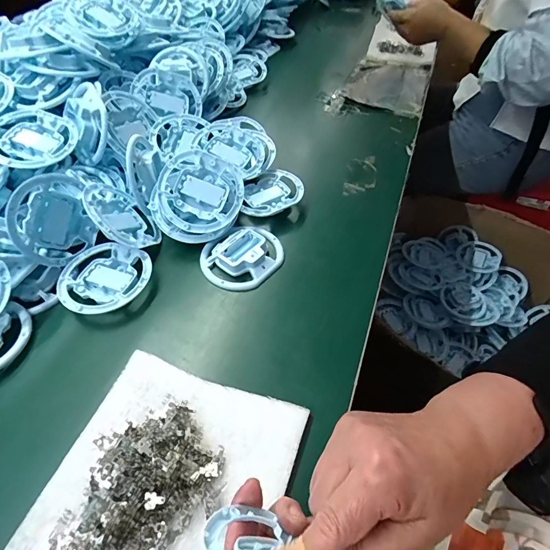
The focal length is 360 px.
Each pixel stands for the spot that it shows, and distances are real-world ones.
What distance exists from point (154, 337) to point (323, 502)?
0.257 meters

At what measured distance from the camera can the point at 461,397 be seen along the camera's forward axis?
10.43 inches

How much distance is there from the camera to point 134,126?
0.526 meters

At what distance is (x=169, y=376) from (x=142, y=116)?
403mm

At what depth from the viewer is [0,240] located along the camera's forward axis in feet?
1.274

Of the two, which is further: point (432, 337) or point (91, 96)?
point (432, 337)

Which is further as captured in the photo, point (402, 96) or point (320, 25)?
point (320, 25)

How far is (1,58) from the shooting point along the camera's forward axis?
0.516 metres

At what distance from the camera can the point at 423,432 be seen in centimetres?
23.2

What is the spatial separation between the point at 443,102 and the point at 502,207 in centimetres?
29.2

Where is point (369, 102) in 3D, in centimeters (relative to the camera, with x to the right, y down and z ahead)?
(18.4, -33.6, 69.3)

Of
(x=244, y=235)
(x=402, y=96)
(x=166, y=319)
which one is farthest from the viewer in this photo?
(x=402, y=96)

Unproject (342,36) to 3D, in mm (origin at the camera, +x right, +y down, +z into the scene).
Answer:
(174, -612, 914)

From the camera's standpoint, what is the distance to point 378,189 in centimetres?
54.9

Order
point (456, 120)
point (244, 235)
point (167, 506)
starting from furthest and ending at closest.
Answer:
1. point (456, 120)
2. point (244, 235)
3. point (167, 506)

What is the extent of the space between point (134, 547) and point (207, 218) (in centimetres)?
33.7

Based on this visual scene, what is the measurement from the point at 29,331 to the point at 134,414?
0.172 m

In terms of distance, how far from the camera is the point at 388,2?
715 mm

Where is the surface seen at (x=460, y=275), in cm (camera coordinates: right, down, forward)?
(45.9, 0.2, 88.1)

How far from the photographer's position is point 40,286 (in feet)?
1.392

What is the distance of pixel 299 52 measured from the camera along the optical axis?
928 millimetres

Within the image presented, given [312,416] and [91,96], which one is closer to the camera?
[312,416]

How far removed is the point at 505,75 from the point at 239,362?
0.639m
